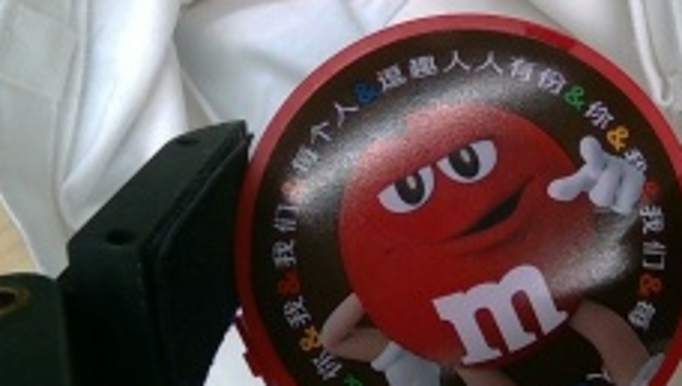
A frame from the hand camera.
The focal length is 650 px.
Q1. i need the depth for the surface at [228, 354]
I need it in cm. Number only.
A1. 20.8

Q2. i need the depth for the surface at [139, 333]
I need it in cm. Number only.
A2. 7.3

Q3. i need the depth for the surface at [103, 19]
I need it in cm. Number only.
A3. 23.3

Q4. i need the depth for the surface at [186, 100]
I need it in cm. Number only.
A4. 27.1

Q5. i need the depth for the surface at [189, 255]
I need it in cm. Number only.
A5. 7.9

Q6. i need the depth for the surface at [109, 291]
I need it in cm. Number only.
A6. 7.3

